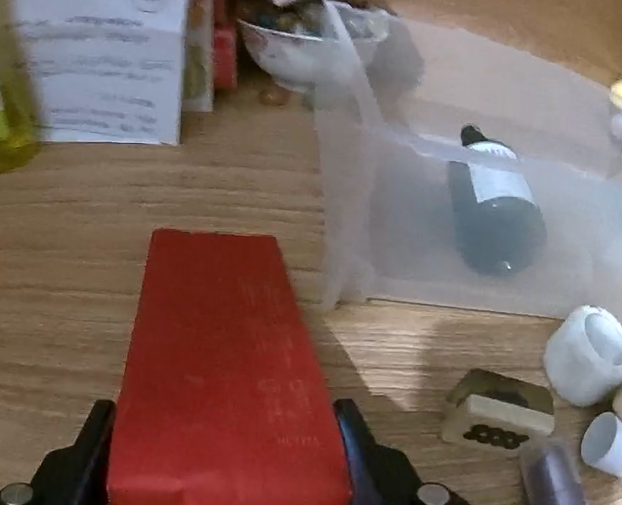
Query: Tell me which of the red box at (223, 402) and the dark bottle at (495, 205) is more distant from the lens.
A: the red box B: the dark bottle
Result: B
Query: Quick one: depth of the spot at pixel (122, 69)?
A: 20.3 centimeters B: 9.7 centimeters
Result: A
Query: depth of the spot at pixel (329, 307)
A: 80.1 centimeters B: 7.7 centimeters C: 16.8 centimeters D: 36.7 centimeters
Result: C
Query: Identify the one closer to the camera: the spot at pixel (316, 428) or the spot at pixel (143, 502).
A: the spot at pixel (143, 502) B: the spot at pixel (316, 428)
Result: A
